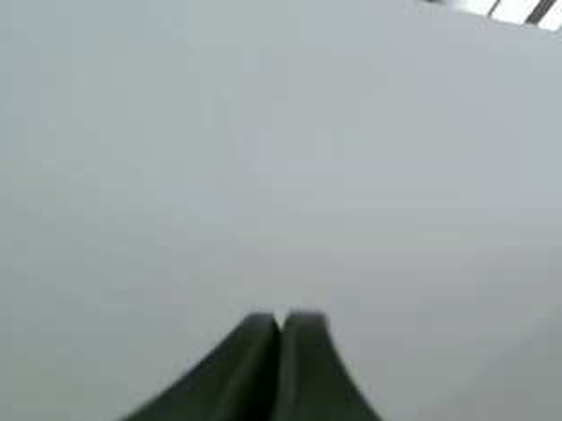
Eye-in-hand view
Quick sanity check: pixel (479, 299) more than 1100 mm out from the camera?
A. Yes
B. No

B.

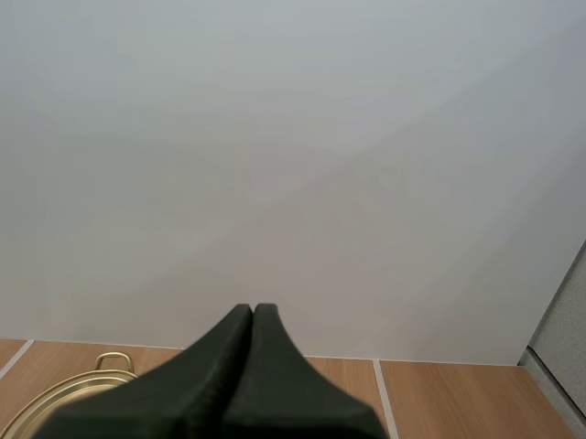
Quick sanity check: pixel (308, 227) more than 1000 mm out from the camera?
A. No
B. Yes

A.

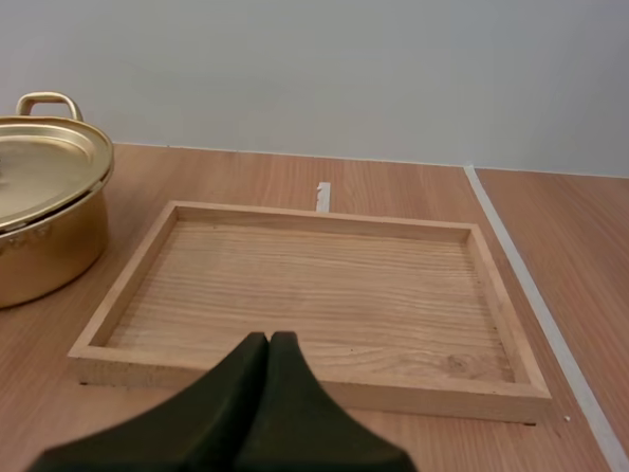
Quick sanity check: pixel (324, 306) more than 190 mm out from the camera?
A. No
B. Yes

B.

